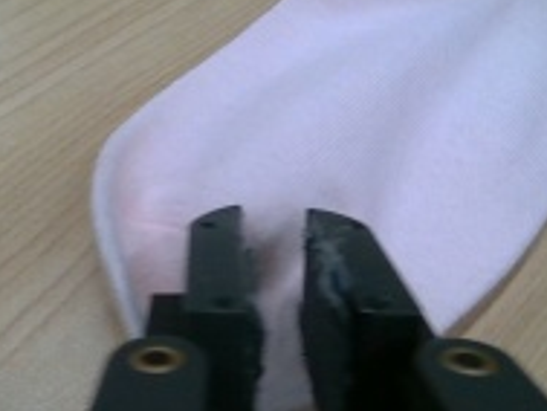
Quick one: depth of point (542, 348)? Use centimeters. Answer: The camera is 11.7 cm from point (542, 348).
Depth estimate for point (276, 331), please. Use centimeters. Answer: 9.6 cm, roughly.
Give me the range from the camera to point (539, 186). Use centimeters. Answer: Depth: 13.0 cm.
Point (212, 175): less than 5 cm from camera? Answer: nope
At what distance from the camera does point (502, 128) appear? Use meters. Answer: 0.130 m or so.
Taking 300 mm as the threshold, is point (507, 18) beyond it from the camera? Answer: nope
